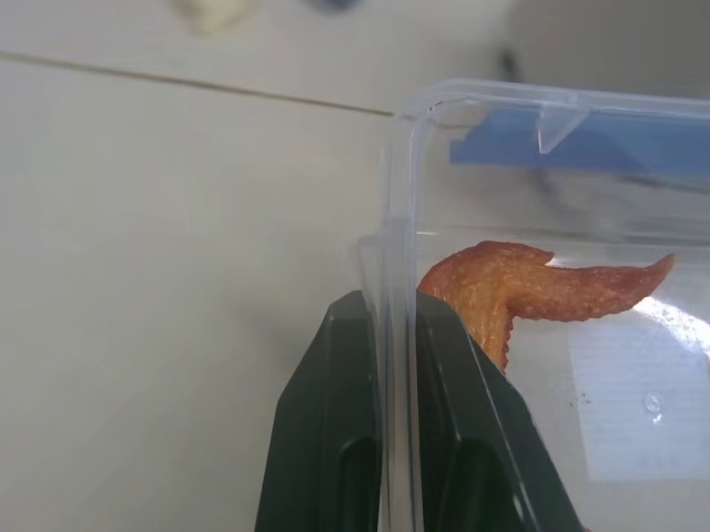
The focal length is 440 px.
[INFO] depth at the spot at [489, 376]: 68 mm
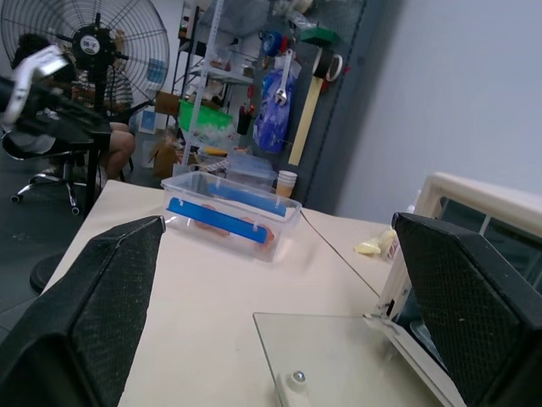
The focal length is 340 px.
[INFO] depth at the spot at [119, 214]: 497 mm
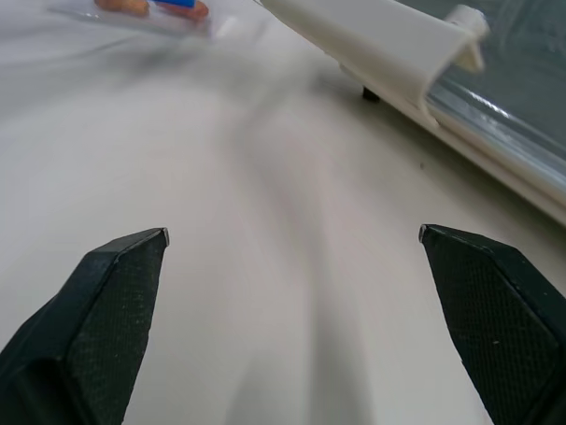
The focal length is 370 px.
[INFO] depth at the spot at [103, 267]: 70 mm
